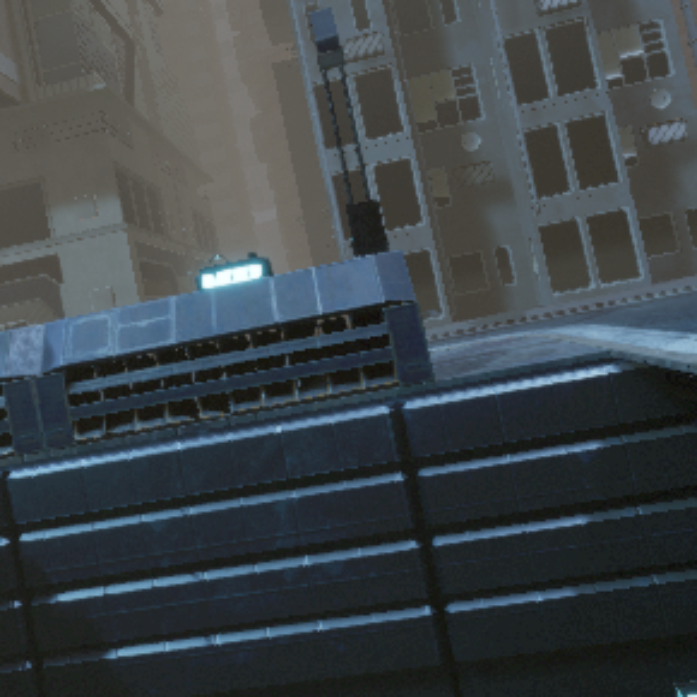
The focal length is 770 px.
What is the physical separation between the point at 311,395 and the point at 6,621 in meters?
5.70

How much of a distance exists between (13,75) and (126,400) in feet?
75.9

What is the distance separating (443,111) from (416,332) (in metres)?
16.9

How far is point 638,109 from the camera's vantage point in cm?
2617

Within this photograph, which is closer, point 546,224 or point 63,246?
point 546,224

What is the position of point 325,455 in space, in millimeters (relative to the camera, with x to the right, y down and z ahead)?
(-390, 1469, 11077)

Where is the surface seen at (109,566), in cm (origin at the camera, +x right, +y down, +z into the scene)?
(-356, 317, 1117)

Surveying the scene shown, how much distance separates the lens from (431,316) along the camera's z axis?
2522 centimetres

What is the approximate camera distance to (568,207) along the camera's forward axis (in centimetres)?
2488

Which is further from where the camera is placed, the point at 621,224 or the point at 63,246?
the point at 63,246

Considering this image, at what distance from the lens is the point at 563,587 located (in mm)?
11279

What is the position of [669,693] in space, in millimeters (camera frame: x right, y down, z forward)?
(4149, 4537, 11499)

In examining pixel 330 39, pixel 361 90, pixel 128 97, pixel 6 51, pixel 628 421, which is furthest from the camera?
pixel 128 97

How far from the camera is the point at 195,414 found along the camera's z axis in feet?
40.3

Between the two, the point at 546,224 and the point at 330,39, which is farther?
the point at 546,224

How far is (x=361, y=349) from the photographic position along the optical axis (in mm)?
11707

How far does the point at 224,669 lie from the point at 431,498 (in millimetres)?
3852

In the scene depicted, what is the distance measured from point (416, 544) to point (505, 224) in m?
17.2

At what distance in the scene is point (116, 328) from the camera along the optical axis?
464 inches

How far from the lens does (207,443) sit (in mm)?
11079

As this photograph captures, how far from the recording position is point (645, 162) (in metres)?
26.3

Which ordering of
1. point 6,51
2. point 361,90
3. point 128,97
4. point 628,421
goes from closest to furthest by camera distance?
1. point 628,421
2. point 361,90
3. point 6,51
4. point 128,97

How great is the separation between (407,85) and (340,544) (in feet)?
60.5
